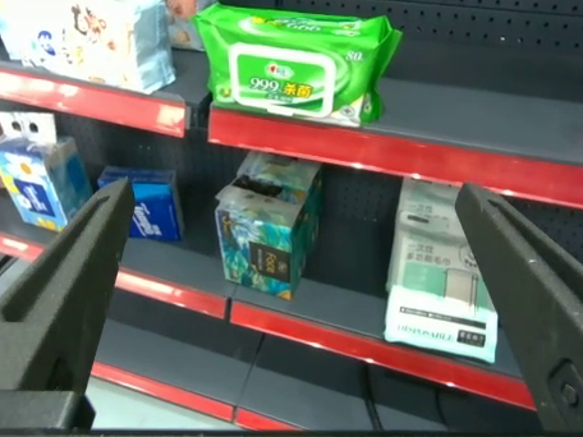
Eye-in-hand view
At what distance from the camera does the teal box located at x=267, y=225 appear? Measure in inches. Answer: 25.4 inches
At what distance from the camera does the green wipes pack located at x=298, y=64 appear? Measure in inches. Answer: 16.6 inches
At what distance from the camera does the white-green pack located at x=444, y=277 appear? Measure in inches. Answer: 27.6 inches
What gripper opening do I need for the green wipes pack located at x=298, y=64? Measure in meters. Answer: 0.108 meters
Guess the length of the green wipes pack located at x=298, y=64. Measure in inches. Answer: 7.3 inches
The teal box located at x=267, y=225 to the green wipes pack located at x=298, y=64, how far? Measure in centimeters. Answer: 28.1 centimeters
